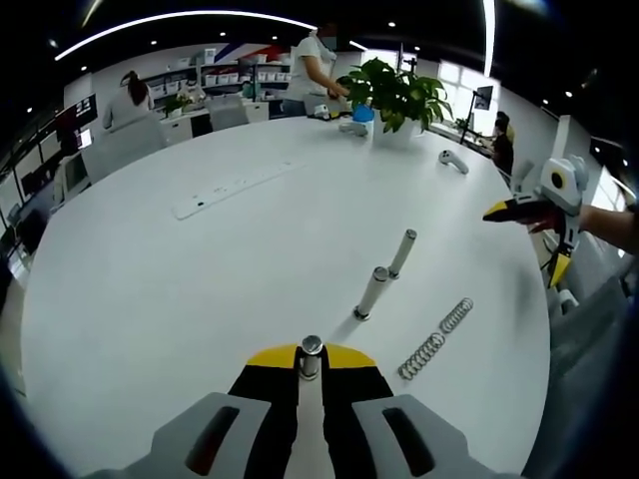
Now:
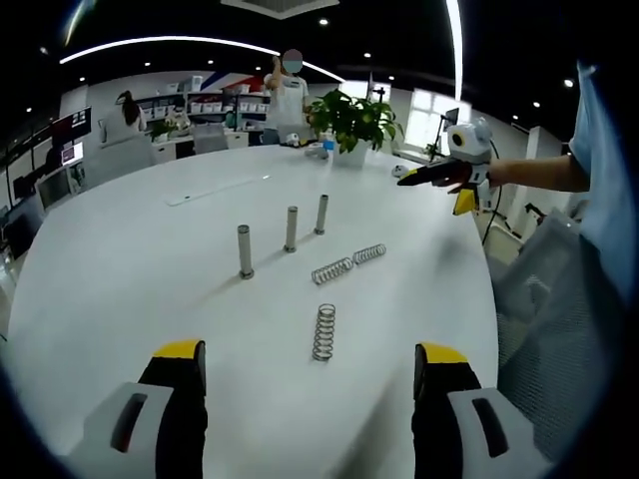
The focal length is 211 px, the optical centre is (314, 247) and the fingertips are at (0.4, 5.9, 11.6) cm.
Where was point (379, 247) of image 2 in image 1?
[465, 303]
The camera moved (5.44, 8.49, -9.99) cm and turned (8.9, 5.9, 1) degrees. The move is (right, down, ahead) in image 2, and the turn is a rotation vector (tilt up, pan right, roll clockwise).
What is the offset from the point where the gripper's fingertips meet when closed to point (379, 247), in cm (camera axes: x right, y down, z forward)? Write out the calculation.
Match in image 1: (465, 303)
Lens distortion: too large to triangulate
Depth: about 27.8 cm
Right of the camera: about 8.9 cm
Down from the camera: about 0.1 cm
From the fingertips = (right, down, depth) - fingertips = (8.9, 0.1, 27.8) - (0.4, 5.9, 11.6) = (8.5, -5.8, 16.2) cm
Between the fingers? no
